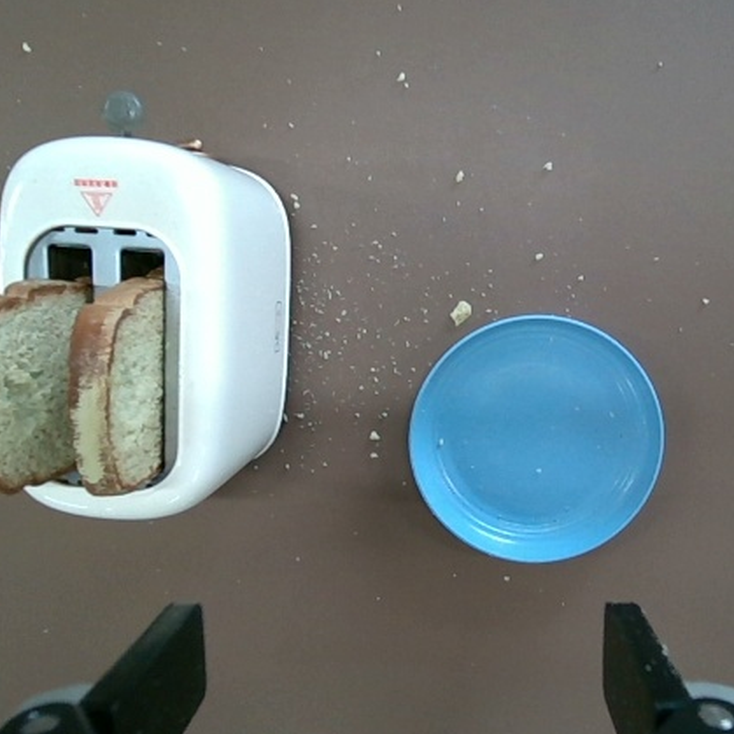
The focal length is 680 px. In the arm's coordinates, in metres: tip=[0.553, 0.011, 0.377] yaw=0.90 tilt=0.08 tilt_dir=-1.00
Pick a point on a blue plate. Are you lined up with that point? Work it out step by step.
Blue plate: at (538, 428)
Going straight down, the gripper lands at: (447, 365)
Gap right in the image ≈ 0.072 m
Gap up in the image ≈ -0.054 m
Image right, in the arm's axes = (cos(yaw), sin(yaw)) = (cos(0.90), sin(0.90)) = (0.622, 0.783)
Image up, in the arm's axes = (-sin(yaw), cos(yaw)) = (-0.783, 0.622)
Move = gap right × image right + gap up × image up = 0.072 × (0.622, 0.783) + (-0.054) × (-0.783, 0.622) = (0.087, 0.023) m
New position = tip + move = (0.553, 0.011) + (0.087, 0.023) = (0.640, 0.034) m
Length of the move = √(0.087² + 0.023²) = 0.090 m
Lined up (within 0.02 m)? 0.090 ≥ 0.02, so no
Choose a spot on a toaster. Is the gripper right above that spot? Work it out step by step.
Toaster: at (102, 209)
Going straight down, the gripper lands at: (447, 365)
Gap right in the image ≈ -0.183 m
Gap up in the image ≈ 0.113 m
Image right, in the arm's axes = (cos(yaw), sin(yaw)) = (cos(0.90), sin(0.90)) = (0.622, 0.783)
Image up, in the arm's axes = (-sin(yaw), cos(yaw)) = (-0.783, 0.622)
Move = gap right × image right + gap up × image up = -0.183 × (0.622, 0.783) + 0.113 × (-0.783, 0.622) = (-0.202, -0.073) m
New position = tip + move = (0.553, 0.011) + (-0.202, -0.073) = (0.351, -0.062) m
Length of the move = √((-0.202)² + (-0.073)²) = 0.215 m
Lined up (within 0.02 m)? 0.215 ≥ 0.02, so no
